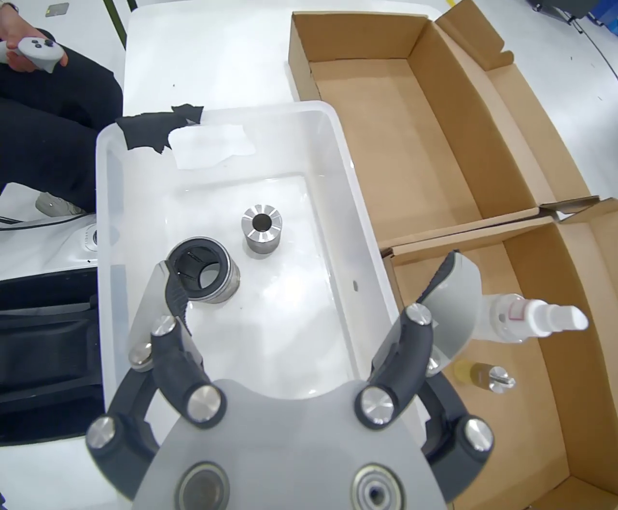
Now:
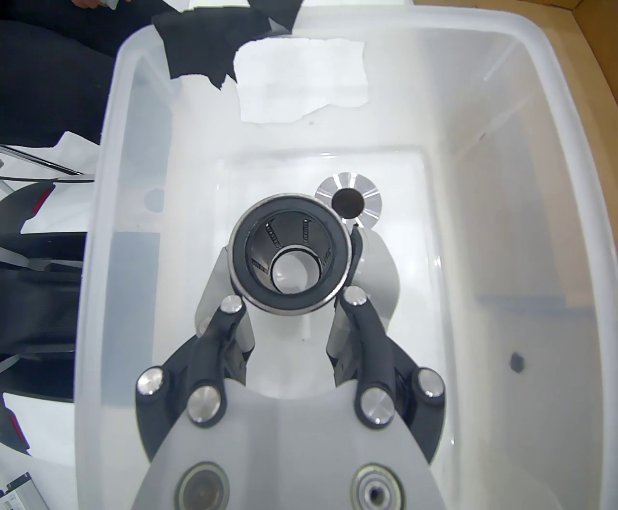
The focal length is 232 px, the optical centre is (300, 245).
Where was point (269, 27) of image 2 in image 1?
[186, 122]
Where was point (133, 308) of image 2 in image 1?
[123, 287]
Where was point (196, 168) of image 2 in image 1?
[147, 203]
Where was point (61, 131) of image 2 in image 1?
[7, 183]
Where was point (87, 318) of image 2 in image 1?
[101, 287]
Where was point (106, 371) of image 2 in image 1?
[115, 315]
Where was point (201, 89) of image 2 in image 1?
[148, 154]
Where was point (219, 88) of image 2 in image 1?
[160, 153]
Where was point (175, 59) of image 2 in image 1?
[130, 140]
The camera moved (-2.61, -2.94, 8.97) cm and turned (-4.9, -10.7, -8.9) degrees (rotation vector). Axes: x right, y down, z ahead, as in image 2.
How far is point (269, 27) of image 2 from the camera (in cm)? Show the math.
Same point in image 1: (186, 122)
Lens distortion: too large to triangulate
Depth by eye ≈ 9.8 cm
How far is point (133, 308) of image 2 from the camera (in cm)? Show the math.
Same point in image 1: (123, 287)
Lens distortion: small
Without the rotation = (123, 287) rotated by (4.9, 10.7, 8.9) degrees = (182, 242)
Parallax in y = 242 - 308 = -66 px
Pixels from centre = 242 - 245 = -3 px
Depth = (focal length · move down - pixels from centre · move ahead) / parallax = (232 · (-2.94) - (-3) · 8.97) / (-66) = (-682.08 - (-26.91)) / (-66) = -655.17 / (-66) = 9.9 cm
